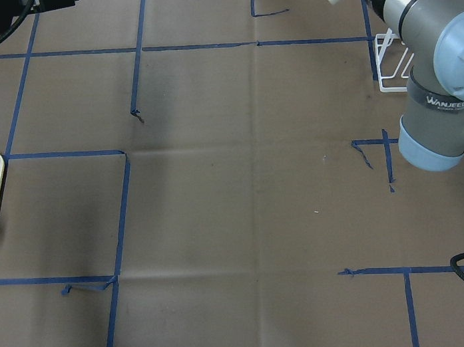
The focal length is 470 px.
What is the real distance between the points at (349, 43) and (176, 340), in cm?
66.5
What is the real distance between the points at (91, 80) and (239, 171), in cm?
38.0
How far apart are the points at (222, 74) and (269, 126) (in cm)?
15.4
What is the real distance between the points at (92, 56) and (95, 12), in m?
0.122
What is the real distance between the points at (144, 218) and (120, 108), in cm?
24.1
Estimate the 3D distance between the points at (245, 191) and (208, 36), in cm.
36.0
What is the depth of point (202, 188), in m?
0.859
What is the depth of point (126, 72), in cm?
97.4
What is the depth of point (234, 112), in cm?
91.5
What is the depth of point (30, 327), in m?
0.770
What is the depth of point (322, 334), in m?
0.741
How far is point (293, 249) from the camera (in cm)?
80.0
